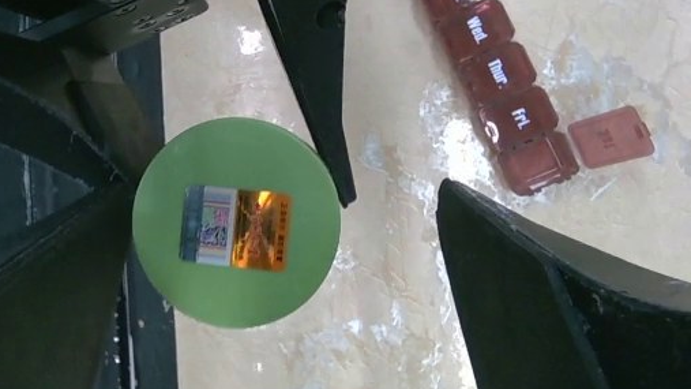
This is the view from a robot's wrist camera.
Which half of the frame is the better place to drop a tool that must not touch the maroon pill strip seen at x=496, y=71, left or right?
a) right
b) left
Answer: b)
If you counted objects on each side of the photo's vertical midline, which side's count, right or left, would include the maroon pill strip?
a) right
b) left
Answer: a)
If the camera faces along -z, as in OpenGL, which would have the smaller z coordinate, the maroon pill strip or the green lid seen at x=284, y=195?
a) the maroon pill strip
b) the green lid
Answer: a)
